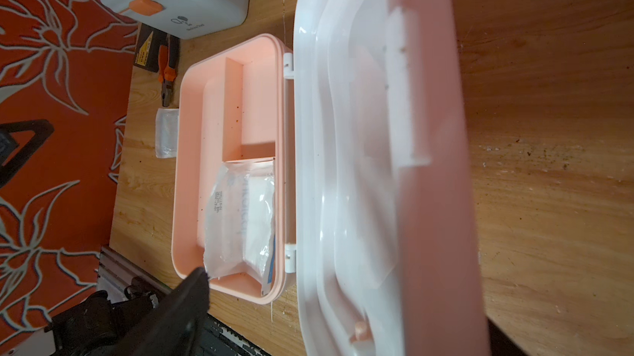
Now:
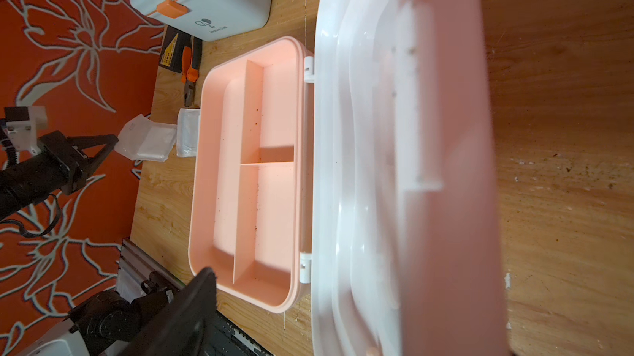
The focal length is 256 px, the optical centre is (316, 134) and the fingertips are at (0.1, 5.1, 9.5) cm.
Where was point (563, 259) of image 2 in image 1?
[526, 235]
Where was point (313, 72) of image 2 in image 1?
[292, 68]
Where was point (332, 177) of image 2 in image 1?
[313, 169]
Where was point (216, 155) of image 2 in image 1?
[196, 154]
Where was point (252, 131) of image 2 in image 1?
[233, 129]
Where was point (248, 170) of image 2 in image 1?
[230, 167]
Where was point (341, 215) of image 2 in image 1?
[324, 205]
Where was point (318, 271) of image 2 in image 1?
[303, 261]
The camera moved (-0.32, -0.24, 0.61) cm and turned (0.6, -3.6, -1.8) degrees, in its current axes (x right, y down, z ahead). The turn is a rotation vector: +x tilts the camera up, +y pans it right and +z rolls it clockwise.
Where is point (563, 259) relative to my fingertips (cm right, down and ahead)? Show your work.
Match in image 1: (526, 235)
Lens distortion: small
Corrected for the turn = (526, 235) rotated by (-0.6, 3.6, 1.8) degrees = (552, 251)
Shift in x = 552 - 563 = -11 px
Pixels from centre = 552 - 316 = 236 px
Depth = (focal length * move right - pixels from centre * move ahead) / shift = (256 * (-0.32) - 236 * 0.61) / (-11) = (-81.92 - 143.96) / (-11) = -225.88 / (-11) = 20.5 cm
Right of the camera ~ 19.9 cm
Down from the camera ~ 9.4 cm
From the fingertips = (right, down, depth) - fingertips = (19.9, 9.4, 20.5) - (0.1, 5.1, 9.5) = (19.8, 4.3, 11.0) cm
Between the fingers? no
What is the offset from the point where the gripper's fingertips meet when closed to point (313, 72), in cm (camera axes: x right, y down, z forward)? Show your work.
Match in image 1: (292, 68)
Lens distortion: small
Corrected for the turn = (292, 68) rotated by (-0.6, 3.6, 1.8) degrees = (310, 71)
Shift in x = 310 - 313 = -3 px, too small to triangulate
Estimated depth ~ 22.4 cm
Right of the camera ~ -0.2 cm
Down from the camera ~ -5.1 cm
From the fingertips = (right, down, depth) - fingertips = (-0.2, -5.1, 22.4) - (0.1, 5.1, 9.5) = (-0.3, -10.2, 12.9) cm
Between the fingers? no
